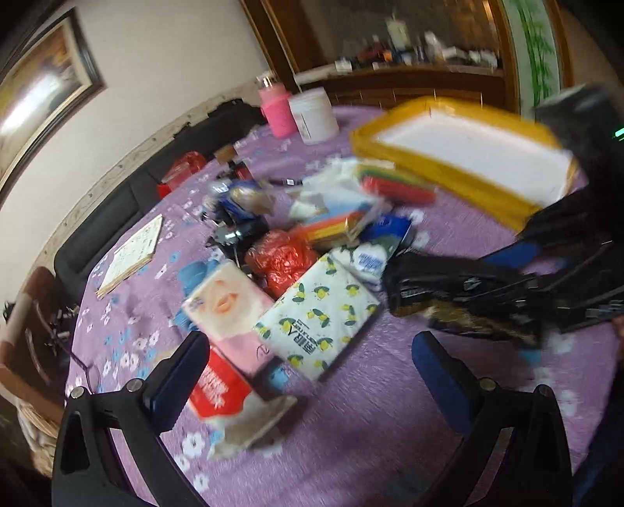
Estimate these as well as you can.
Prompt: How far is pixel <468, 305> located from pixel <274, 240>, in inches?
Response: 6 in

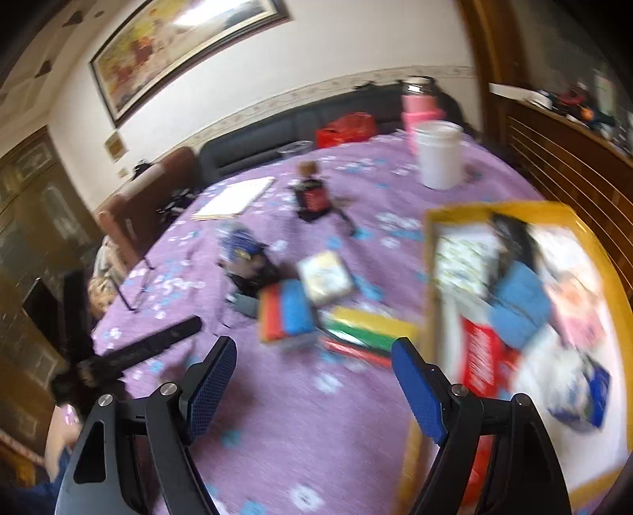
Prompt: How far is pixel <408, 347> located from pixel <409, 255>, in inches?
Response: 8 in

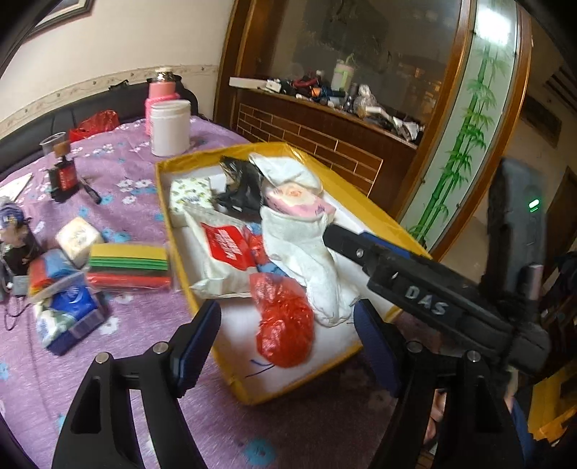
Prompt: How far is pixel <290, 117> located from pixel <122, 169>, in inches?
Response: 33 in

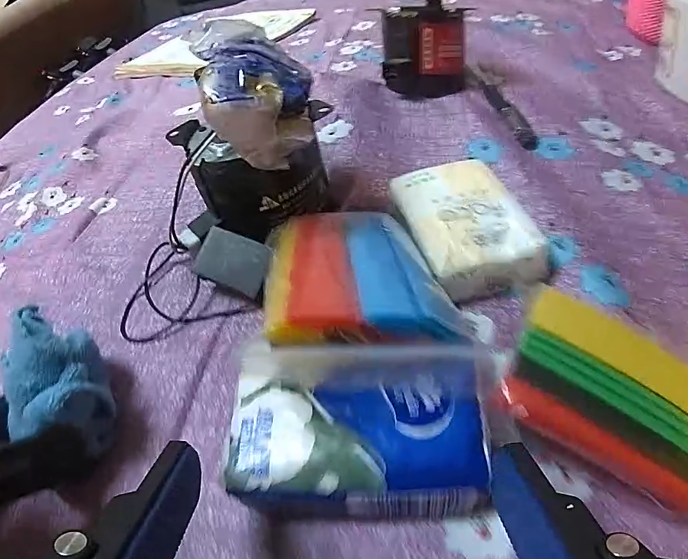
Prompt: How far is pixel <148, 86> located from pixel <538, 262>, in inches?
Response: 17 in

